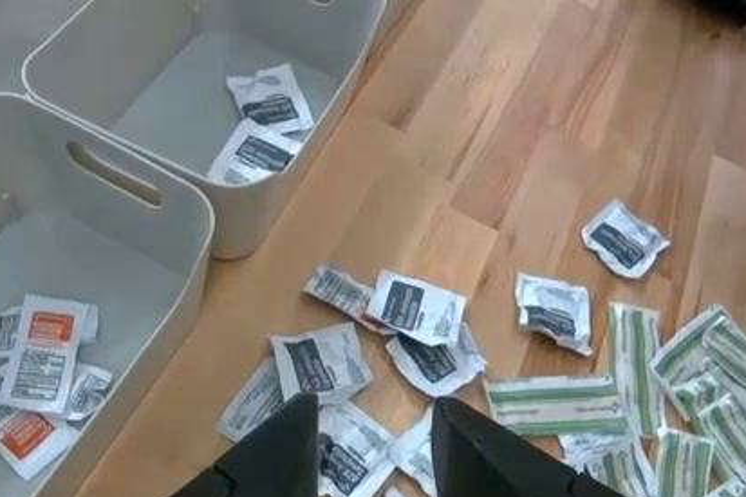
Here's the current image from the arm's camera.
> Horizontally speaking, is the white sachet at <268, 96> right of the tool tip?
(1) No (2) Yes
1
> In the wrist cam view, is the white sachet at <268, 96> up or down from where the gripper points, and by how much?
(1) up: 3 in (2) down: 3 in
1
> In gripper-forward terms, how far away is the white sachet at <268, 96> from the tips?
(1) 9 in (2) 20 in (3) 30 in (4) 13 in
4
